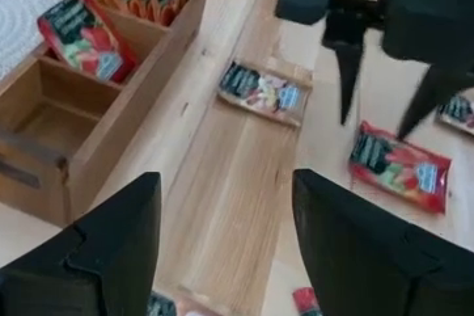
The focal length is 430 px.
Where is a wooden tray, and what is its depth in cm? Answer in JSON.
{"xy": [47, 106], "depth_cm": 31.0}
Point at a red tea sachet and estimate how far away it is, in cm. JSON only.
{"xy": [390, 164], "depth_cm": 33.2}
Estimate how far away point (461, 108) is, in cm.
39.6
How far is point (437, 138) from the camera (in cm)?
37.0
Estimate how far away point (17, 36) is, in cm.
36.4
